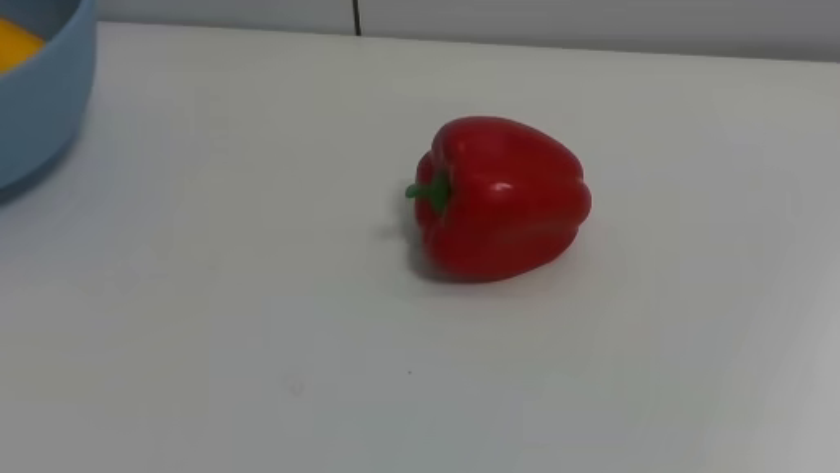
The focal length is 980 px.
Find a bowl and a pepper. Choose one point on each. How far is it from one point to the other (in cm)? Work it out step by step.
Bowl: at (41, 97), depth ≈ 49.8 cm
Pepper: at (499, 200), depth ≈ 48.8 cm
Gap across the image ≈ 23.5 cm
Depth gap = 49.8 − 48.8 = 1.0 cm
Distance = √(gap across the image² + depth gap²) = √(23.5² + 1.0²) = 23.5 cm
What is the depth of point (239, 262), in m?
0.54
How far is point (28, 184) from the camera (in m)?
0.57
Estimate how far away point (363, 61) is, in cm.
66.5
